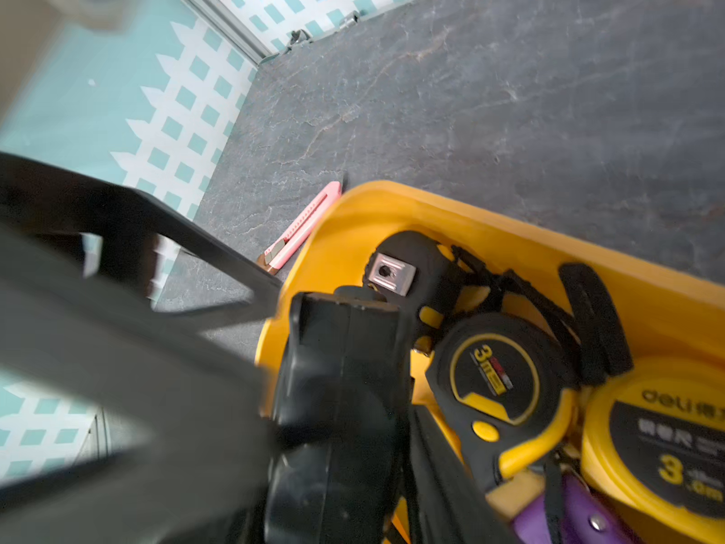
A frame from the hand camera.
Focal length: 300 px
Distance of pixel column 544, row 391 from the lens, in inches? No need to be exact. It's roughly 6 in from the lens.
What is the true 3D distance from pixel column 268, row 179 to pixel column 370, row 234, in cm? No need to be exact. Somewhere around 25 cm.
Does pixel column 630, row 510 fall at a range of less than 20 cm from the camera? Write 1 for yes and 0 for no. 1
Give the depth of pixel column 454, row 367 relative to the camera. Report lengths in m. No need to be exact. 0.17 m, roughly.
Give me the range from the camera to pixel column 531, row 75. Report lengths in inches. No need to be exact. Pixel column 531, row 75 sits about 9 in away.
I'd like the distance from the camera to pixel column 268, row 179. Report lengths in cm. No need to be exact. Looks like 42 cm.
